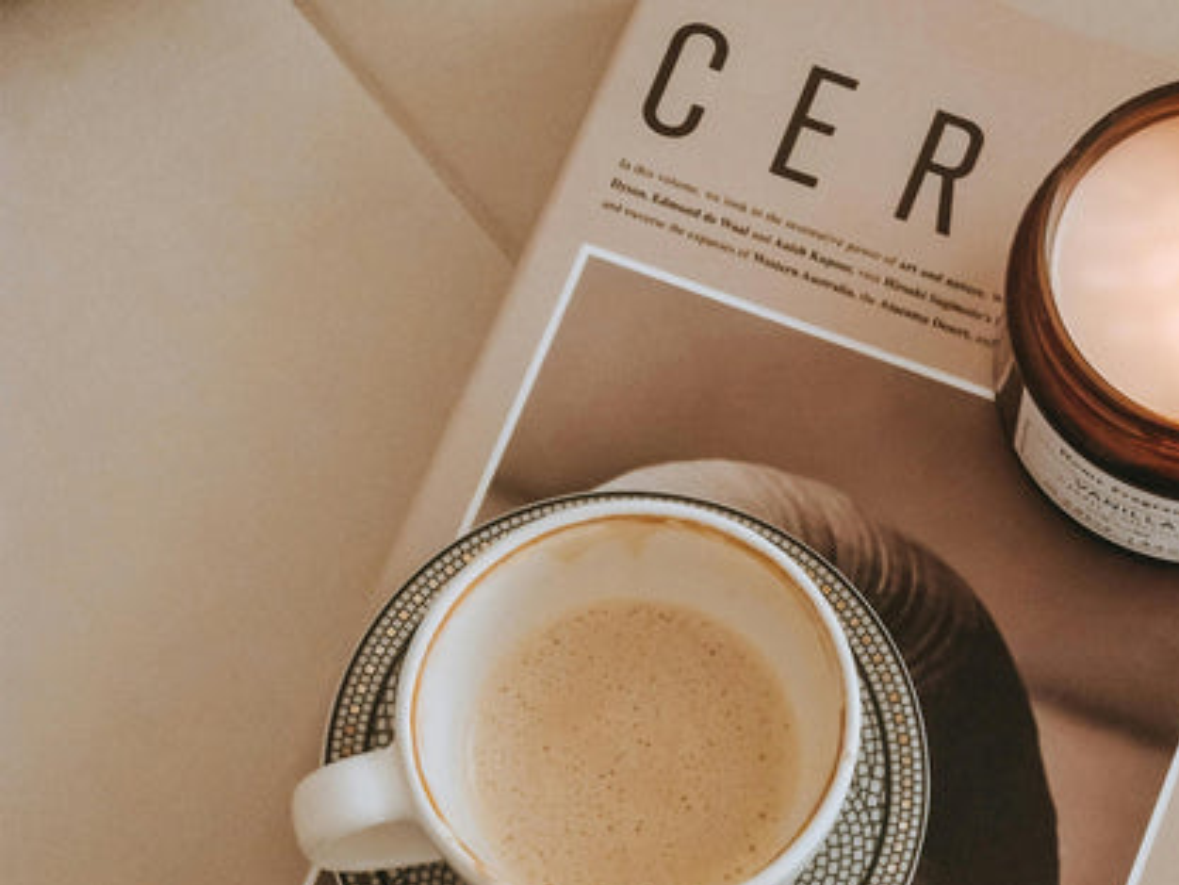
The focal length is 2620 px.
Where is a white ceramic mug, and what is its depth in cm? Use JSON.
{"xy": [538, 592], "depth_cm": 55.1}
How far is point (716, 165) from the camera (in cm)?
62.8
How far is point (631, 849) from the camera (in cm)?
54.6
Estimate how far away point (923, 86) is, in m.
0.63
